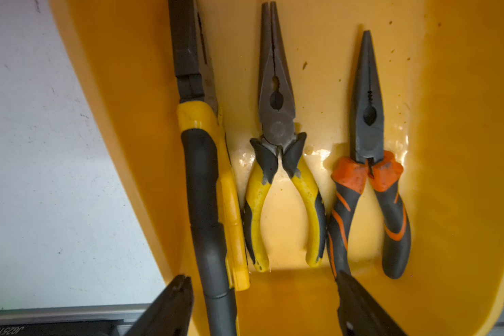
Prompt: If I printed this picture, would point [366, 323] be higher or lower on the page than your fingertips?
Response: In the picture, point [366, 323] appears lower than the fingertips.

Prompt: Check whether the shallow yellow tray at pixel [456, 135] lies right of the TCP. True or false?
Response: True

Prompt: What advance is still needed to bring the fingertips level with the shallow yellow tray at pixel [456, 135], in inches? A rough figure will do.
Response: It's 2 inches.

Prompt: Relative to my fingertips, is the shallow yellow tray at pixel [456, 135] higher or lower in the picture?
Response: In the picture, the shallow yellow tray at pixel [456, 135] appears higher than the fingertips.

